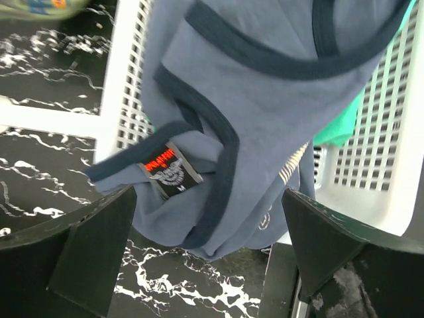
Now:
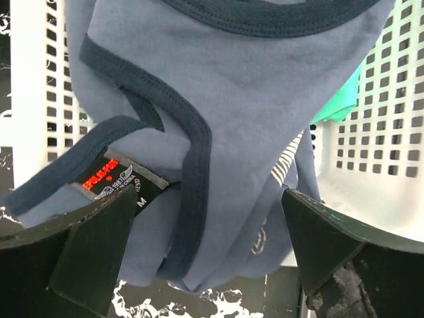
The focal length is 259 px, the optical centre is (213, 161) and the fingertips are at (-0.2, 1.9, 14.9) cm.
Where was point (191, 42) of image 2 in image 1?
[232, 75]
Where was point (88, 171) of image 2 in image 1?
[152, 155]
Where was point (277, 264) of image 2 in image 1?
[275, 241]
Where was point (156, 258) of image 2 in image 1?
[188, 225]
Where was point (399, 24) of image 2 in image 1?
[387, 77]
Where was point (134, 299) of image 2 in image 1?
[154, 272]
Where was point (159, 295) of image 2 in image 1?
[176, 272]
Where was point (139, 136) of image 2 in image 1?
[190, 135]
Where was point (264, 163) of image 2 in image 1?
[275, 164]
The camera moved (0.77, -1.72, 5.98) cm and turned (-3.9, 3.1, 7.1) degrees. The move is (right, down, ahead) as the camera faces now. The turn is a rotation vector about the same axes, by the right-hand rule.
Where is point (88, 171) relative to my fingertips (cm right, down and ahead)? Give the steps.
Same point in image 1: (152, 155)
Lens distortion: small
Without the rotation = (152, 155) rotated by (3.9, -3.1, -7.1) degrees = (135, 146)
Disparity in x = 135 - 88 = 47 px
Pixels from centre = 135 - 213 = -78 px
Depth = (focal length * move right - pixels from centre * move ahead) / disparity = (259 * 0.77 - (-78) * 5.98) / 47 = (199.43 - (-466.44)) / 47 = 665.87 / 47 = 14.2 cm
Right of the camera = (x - centre x) * depth / focal length = (88 - 213) * 14.2 / 259 = -6.9 cm
Down from the camera = (y - centre y) * depth / focal length = (171 - 161) * 14.2 / 259 = 0.5 cm
Offset = (right, down, depth) - fingertips = (-6.9, 0.5, 14.2) - (-0.2, 1.9, 14.9) = (-6.7, -1.4, -0.7) cm
Between the fingers? no
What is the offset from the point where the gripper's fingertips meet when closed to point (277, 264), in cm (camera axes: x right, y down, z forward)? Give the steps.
Same point in image 1: (275, 241)
Lens distortion: small
Without the rotation = (275, 241) rotated by (3.9, -3.1, -7.1) degrees = (267, 214)
Disparity in y = 214 - 264 = -50 px
Pixels from centre = 214 - 161 = 53 px
Depth = (focal length * move down - pixels from centre * move ahead) / disparity = (259 * (-1.72) - 53 * 5.98) / (-50) = (-445.48 - 316.94) / (-50) = -762.42 / (-50) = 15.2 cm
Right of the camera = (x - centre x) * depth / focal length = (277 - 213) * 15.2 / 259 = 3.8 cm
Down from the camera = (y - centre y) * depth / focal length = (264 - 161) * 15.2 / 259 = 6.0 cm
Offset = (right, down, depth) - fingertips = (3.8, 6.0, 15.2) - (-0.2, 1.9, 14.9) = (4.0, 4.1, 0.3) cm
Between the fingers? no
